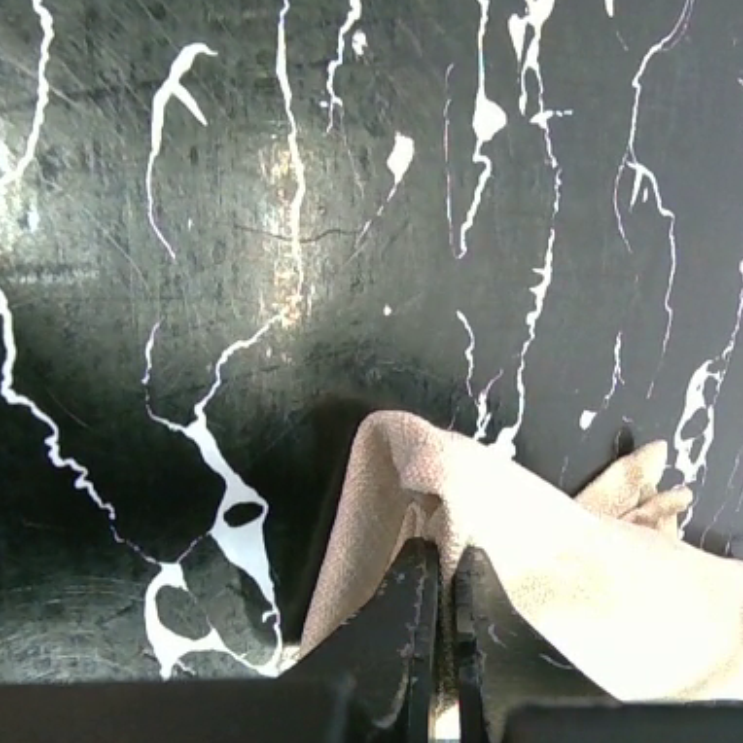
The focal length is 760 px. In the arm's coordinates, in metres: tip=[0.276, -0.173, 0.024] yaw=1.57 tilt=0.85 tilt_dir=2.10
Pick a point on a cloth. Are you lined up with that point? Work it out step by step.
Cloth: at (660, 617)
Where the gripper would land, going straight down: (452, 556)
Error right in the image: about 0.077 m
Error up in the image: about -0.054 m
Image right, in the arm's axes = (cos(yaw), sin(yaw)) = (cos(1.57), sin(1.57)) = (0.001, 1.000)
Image up, in the arm's axes = (-sin(yaw), cos(yaw)) = (-1.000, 0.001)
Move = error right * image right + error up * image up = 0.077 * (0.001, 1.000) + (-0.054) * (-1.000, 0.001) = (0.054, 0.077) m
Target = tip + move = (0.276, -0.173) + (0.054, 0.077) = (0.330, -0.096) m
Distance to move = sqrt(0.054^2 + 0.077^2) = 0.094 m
Lined up (within 0.02 m)? 0.094 >= 0.02, so no
